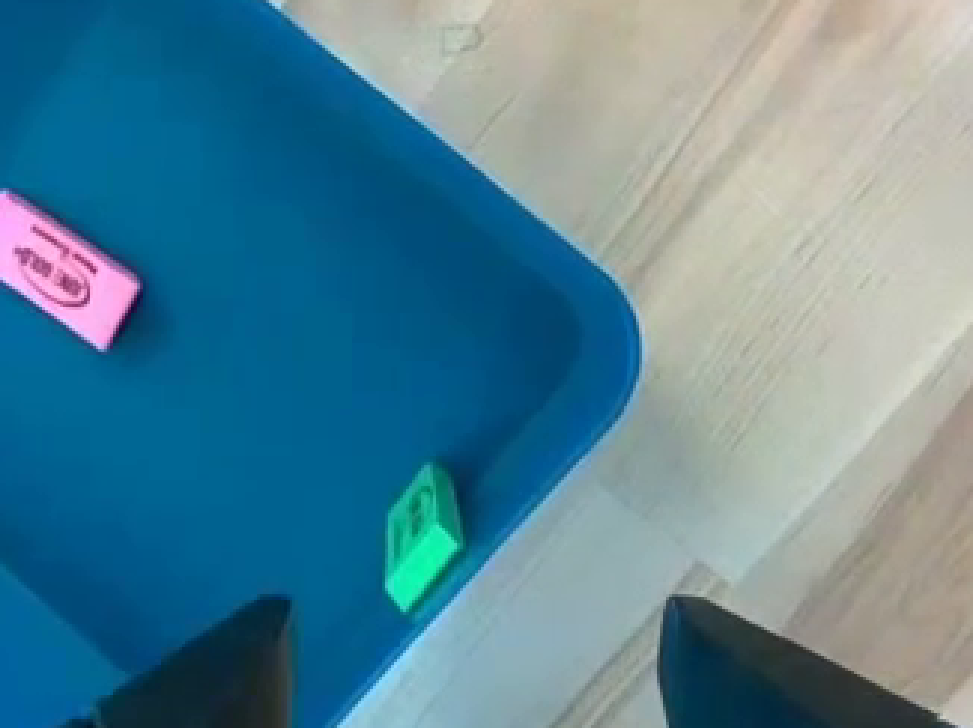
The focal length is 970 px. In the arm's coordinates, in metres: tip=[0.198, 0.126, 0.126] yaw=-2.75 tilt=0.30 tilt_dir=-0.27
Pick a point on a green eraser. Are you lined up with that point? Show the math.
Green eraser: pixel (422, 538)
Going straight down, the gripper lands at: (580, 462)
Offset right in the picture ≈ -0.032 m
Offset up in the picture ≈ -0.011 m
Picture right, in the arm's axes = (cos(yaw), sin(yaw)) = (cos(-2.75), sin(-2.75)) = (-0.924, -0.382)
Picture up, in the arm's axes = (-sin(yaw), cos(yaw)) = (0.382, -0.924)
Move = offset right * picture right + offset up * picture up = -0.032 * (-0.924, -0.382) + (-0.011) * (0.382, -0.924) = (0.025, 0.022) m
New position = tip + move = (0.198, 0.126) + (0.025, 0.022) = (0.223, 0.148) m
Distance to move = sqrt(0.025^2 + 0.022^2) = 0.033 m
Lined up (within 0.02 m)? 0.033 >= 0.02, so no
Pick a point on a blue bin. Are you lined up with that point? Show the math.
Blue bin: pixel (192, 320)
Going straight down, the gripper lands at: (580, 462)
Offset right in the picture ≈ -0.104 m
Offset up in the picture ≈ 0.036 m
Picture right, in the arm's axes = (cos(yaw), sin(yaw)) = (cos(-2.75), sin(-2.75)) = (-0.924, -0.382)
Picture up, in the arm's axes = (-sin(yaw), cos(yaw)) = (0.382, -0.924)
Move = offset right * picture right + offset up * picture up = -0.104 * (-0.924, -0.382) + 0.036 * (0.382, -0.924) = (0.110, 0.006) m
New position = tip + move = (0.198, 0.126) + (0.110, 0.006) = (0.308, 0.132) m
Distance to move = sqrt(0.110^2 + 0.006^2) = 0.110 m
Lined up (within 0.02 m)? 0.110 >= 0.02, so no
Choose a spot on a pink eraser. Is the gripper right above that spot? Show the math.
Pink eraser: pixel (58, 270)
Going straight down, the gripper lands at: (580, 462)
Offset right in the picture ≈ -0.136 m
Offset up in the picture ≈ 0.050 m
Picture right, in the arm's axes = (cos(yaw), sin(yaw)) = (cos(-2.75), sin(-2.75)) = (-0.924, -0.382)
Picture up, in the arm's axes = (-sin(yaw), cos(yaw)) = (0.382, -0.924)
Move = offset right * picture right + offset up * picture up = -0.136 * (-0.924, -0.382) + 0.050 * (0.382, -0.924) = (0.145, 0.006) m
New position = tip + move = (0.198, 0.126) + (0.145, 0.006) = (0.343, 0.132) m
Distance to move = sqrt(0.145^2 + 0.006^2) = 0.145 m
Lined up (within 0.02 m)? 0.145 >= 0.02, so no
